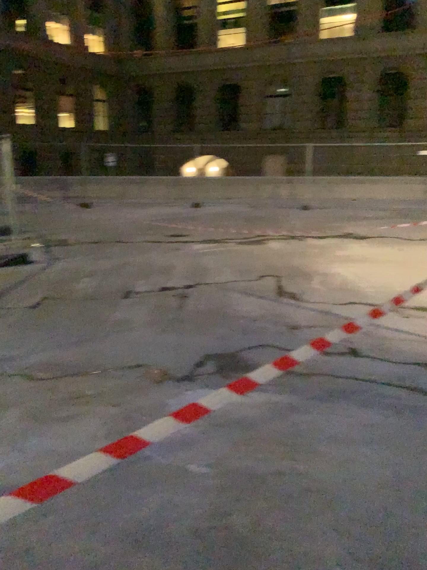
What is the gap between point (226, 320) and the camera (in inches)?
187

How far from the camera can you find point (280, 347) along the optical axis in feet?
13.6

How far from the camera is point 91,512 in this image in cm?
221

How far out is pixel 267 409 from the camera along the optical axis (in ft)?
10.1

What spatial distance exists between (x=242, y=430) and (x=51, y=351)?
200 cm

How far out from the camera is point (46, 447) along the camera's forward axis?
2703mm

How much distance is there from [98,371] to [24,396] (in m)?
0.57

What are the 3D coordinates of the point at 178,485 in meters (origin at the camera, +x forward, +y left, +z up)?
(2.38, 0.17, -1.04)

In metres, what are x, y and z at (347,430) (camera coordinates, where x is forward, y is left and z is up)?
(2.84, -0.81, -0.91)

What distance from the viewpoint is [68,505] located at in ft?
7.44

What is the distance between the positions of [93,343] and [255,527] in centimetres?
255

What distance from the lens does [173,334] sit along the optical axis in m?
4.42

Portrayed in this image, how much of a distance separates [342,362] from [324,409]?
28.3 inches

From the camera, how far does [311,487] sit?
235 centimetres

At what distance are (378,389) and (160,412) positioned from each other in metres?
1.52

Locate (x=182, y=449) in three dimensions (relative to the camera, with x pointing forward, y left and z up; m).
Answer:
(2.70, 0.17, -0.98)

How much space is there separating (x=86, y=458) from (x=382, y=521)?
1646 mm

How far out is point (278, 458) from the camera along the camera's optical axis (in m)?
2.58
